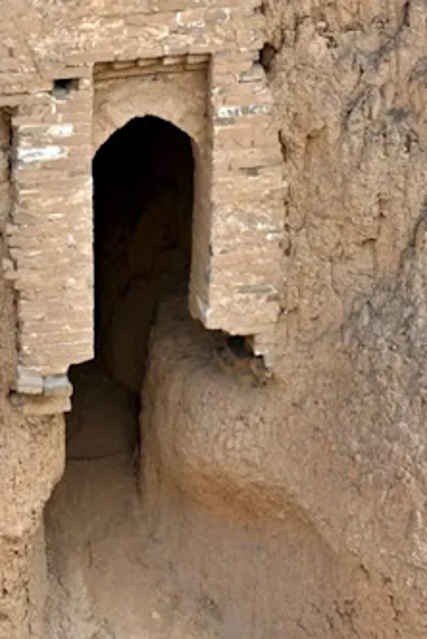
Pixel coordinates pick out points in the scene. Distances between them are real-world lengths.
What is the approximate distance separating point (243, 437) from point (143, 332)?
256cm

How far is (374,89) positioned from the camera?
12.2 m

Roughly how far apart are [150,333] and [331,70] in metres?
3.39

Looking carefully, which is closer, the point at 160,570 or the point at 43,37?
the point at 43,37

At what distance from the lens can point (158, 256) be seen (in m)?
15.3

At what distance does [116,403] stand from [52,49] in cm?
502

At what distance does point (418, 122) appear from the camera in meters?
12.2

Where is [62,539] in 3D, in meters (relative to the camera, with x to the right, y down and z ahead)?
(-1.41, 2.06, 14.27)

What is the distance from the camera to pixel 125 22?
11.4 m

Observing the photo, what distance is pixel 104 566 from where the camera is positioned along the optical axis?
14141mm

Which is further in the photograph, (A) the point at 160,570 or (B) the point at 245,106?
(A) the point at 160,570

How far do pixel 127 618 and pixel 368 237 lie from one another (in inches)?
164

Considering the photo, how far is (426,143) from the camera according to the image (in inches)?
481

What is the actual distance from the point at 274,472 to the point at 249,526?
80 centimetres

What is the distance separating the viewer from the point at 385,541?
491 inches

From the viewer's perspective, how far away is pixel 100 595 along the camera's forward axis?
550 inches

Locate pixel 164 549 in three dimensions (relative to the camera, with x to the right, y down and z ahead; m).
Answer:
(-0.45, 2.12, 14.16)

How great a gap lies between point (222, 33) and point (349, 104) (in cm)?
127

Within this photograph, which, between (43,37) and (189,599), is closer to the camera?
(43,37)

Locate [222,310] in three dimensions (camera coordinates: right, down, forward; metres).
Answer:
(0.07, -0.07, 12.54)

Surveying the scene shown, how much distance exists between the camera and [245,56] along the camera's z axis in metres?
11.8
